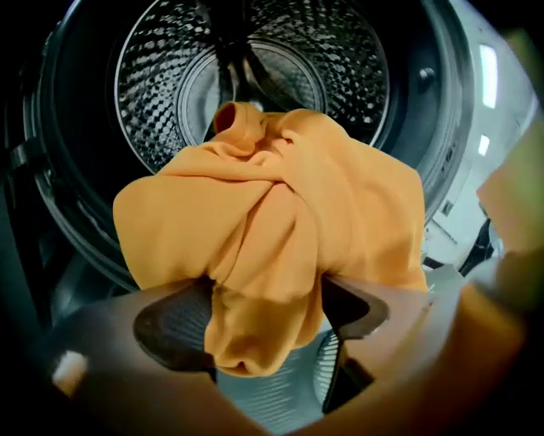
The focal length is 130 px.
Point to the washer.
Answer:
(425, 111)

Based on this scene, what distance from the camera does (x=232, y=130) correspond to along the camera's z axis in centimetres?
10.1

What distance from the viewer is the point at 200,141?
40.4cm
